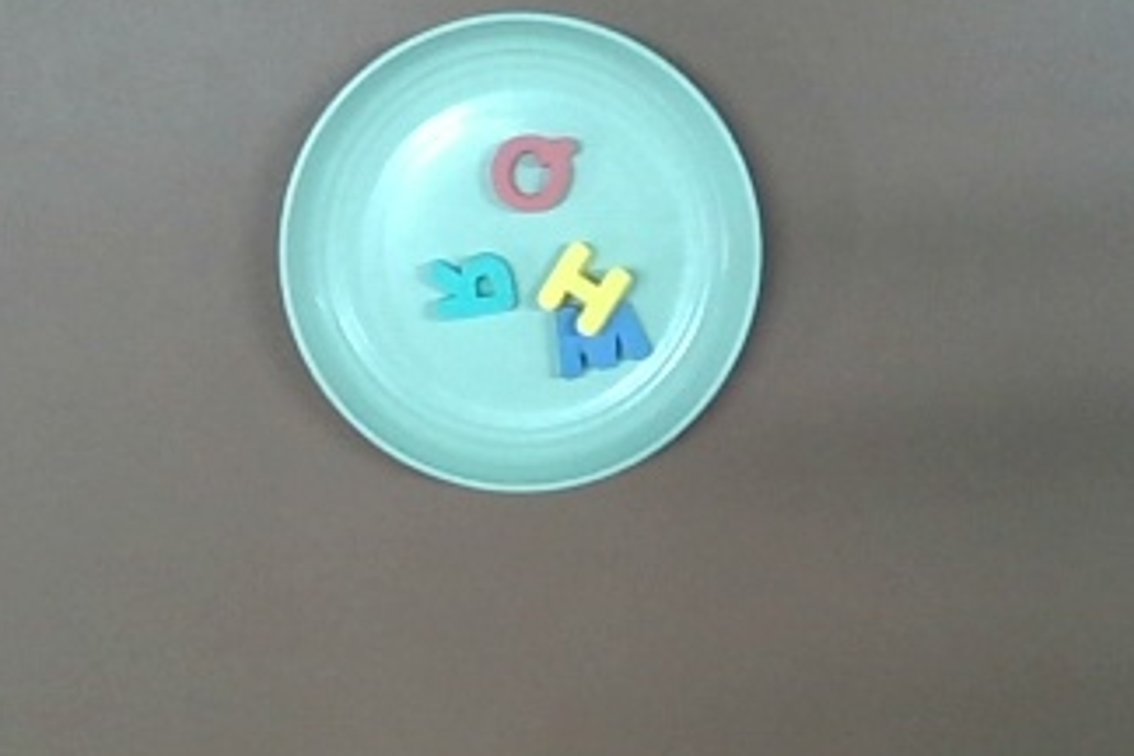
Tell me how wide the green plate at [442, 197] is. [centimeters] The green plate at [442, 197]: about 19.8 centimeters.
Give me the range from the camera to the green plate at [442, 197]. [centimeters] Roughly 57.9 centimeters.
